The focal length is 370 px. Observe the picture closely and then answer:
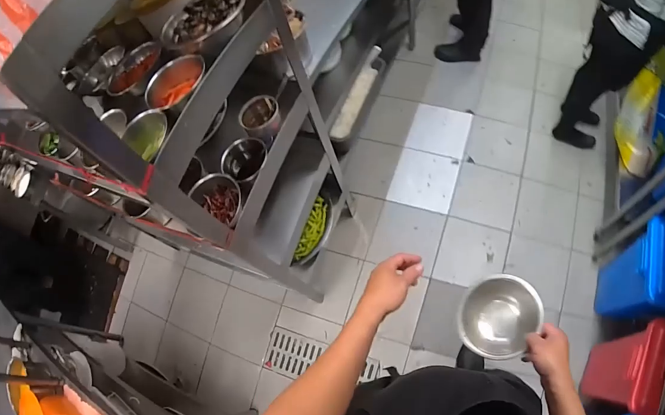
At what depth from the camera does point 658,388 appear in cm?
62.1

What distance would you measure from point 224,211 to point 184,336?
115.8 centimetres

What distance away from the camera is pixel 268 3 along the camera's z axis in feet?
2.093

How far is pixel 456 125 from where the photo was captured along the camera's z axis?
5.690ft

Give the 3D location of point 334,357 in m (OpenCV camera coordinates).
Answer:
(-0.003, 0.205, 0.478)

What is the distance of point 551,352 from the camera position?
0.469 meters

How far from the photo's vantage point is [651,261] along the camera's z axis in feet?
2.632

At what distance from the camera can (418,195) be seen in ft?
5.446

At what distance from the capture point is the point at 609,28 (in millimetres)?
980

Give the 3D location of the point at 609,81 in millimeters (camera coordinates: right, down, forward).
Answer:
(1150, -606, 1190)

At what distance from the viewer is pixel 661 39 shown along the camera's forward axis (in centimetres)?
81.8

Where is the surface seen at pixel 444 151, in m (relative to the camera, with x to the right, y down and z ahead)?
(0.527, -0.274, 1.686)

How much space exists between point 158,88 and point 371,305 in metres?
0.538

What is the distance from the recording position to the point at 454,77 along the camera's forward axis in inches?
73.78

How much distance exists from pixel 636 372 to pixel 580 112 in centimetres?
130.5
